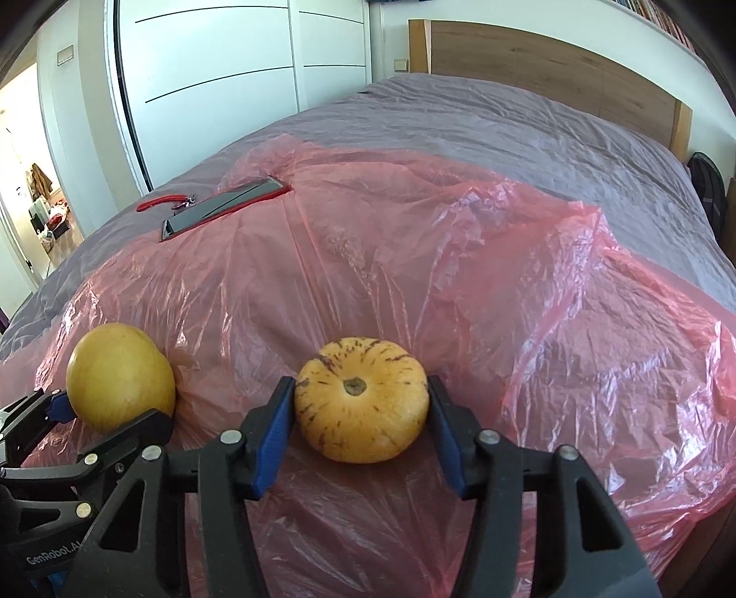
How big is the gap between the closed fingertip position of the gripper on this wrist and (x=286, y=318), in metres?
0.052

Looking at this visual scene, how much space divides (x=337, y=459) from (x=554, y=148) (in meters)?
0.661

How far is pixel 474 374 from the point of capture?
10.2cm

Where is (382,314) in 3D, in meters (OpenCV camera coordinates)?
(0.011, 0.003, 0.136)

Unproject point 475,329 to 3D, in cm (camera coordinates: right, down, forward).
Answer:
(5.0, 0.9, 11.4)

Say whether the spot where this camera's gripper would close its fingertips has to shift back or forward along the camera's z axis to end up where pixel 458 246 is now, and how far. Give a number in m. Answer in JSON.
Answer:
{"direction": "forward", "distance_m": 0.020}

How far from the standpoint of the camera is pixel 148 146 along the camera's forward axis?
20.91 inches

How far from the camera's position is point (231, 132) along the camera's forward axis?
2.477 feet

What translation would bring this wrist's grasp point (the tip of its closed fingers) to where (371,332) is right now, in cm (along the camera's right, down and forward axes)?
(0.5, -2.5, 0.2)

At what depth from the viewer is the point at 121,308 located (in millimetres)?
156

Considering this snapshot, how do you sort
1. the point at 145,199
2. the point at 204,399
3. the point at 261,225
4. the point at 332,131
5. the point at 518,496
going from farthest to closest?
the point at 332,131
the point at 145,199
the point at 261,225
the point at 204,399
the point at 518,496

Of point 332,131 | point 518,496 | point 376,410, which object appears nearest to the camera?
point 518,496

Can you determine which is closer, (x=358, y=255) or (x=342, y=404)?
(x=342, y=404)

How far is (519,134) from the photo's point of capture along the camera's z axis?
470mm

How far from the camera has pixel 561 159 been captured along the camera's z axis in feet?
1.204

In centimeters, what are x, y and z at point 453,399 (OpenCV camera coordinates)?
(3.7, 3.5, 10.1)

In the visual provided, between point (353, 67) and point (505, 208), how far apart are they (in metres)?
1.526

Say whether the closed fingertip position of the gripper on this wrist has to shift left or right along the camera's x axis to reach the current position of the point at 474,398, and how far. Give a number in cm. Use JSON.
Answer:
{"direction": "right", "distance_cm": 4.2}

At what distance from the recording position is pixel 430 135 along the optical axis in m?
0.378

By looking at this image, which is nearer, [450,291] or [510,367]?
[510,367]

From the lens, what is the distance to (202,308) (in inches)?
5.99

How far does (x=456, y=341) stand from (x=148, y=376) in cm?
14.1

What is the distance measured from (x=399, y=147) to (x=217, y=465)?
38.1cm

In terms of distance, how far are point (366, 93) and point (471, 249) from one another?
40.46 inches

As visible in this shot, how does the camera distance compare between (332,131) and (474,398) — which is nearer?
(474,398)

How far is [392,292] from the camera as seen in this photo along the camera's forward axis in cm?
14.2

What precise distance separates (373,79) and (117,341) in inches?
70.70
